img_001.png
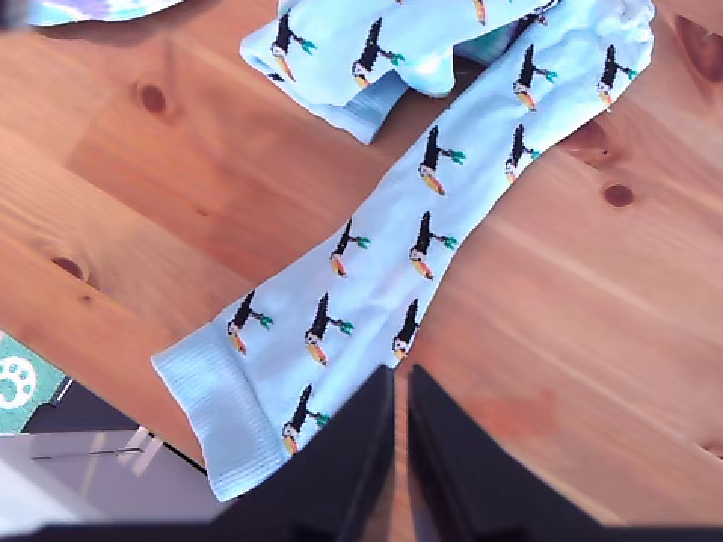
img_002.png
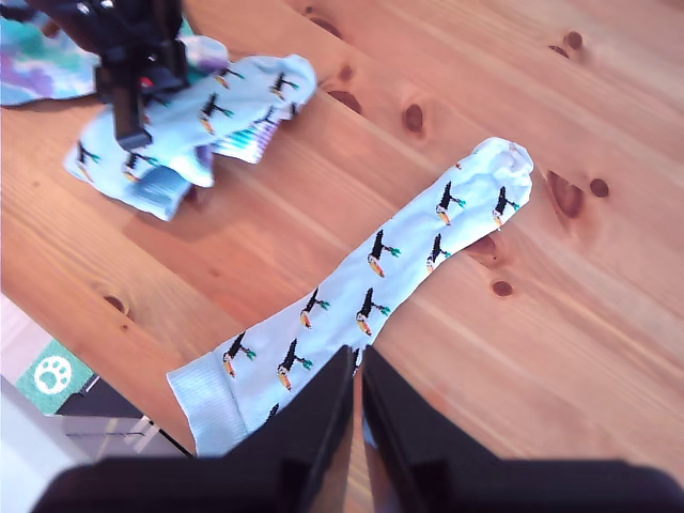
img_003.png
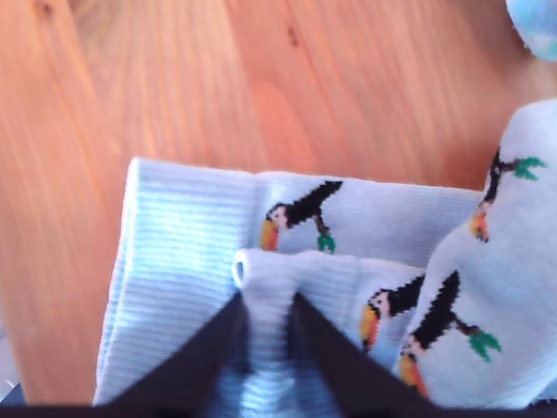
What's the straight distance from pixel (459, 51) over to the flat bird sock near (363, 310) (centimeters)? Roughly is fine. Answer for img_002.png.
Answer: 23
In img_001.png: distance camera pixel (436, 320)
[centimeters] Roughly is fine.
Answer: 33
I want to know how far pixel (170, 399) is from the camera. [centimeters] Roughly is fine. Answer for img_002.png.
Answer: 33
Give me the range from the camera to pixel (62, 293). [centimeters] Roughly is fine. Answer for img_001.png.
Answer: 36
